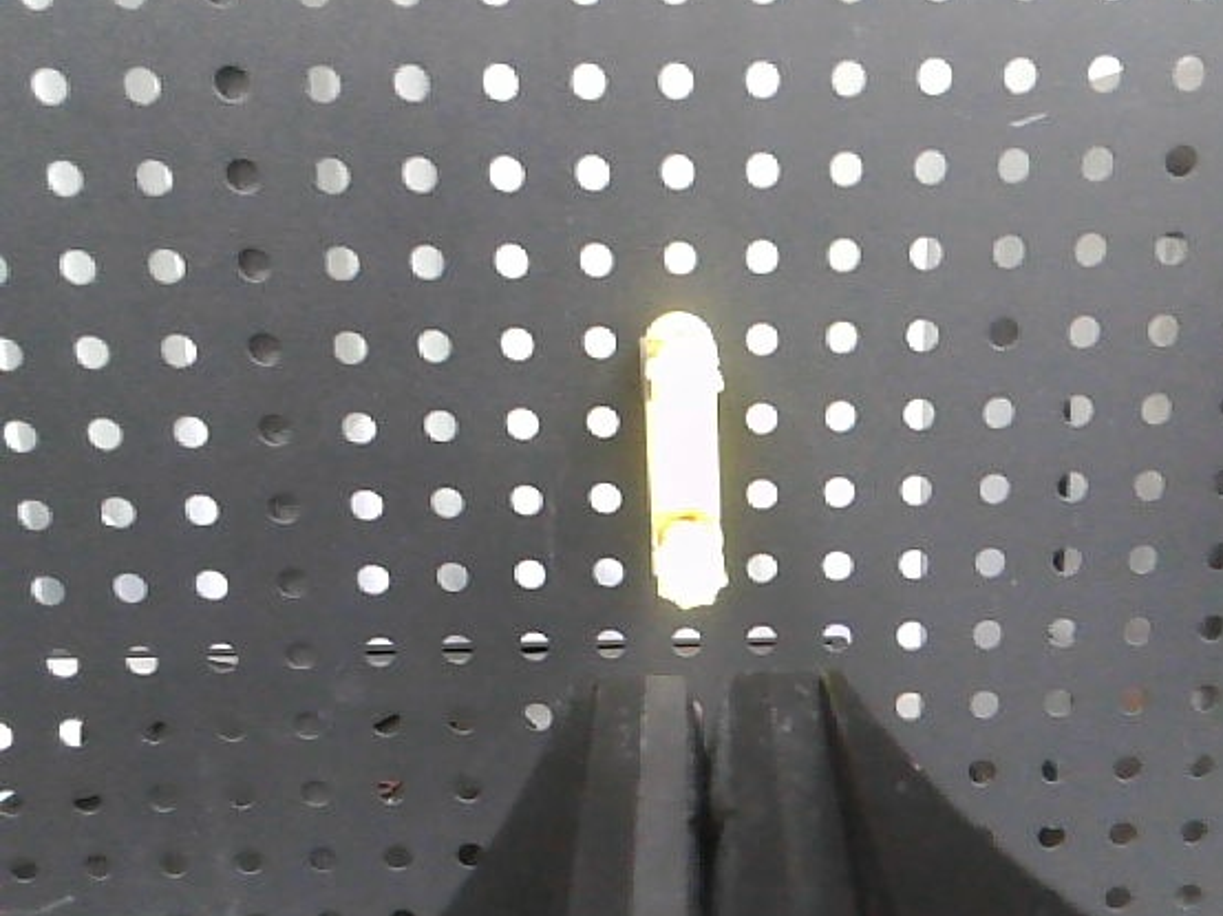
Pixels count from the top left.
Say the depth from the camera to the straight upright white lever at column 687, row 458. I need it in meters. 0.203 m.
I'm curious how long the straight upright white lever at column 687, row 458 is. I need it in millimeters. 57 mm.
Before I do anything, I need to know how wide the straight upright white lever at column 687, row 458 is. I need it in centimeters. 1.3 cm.
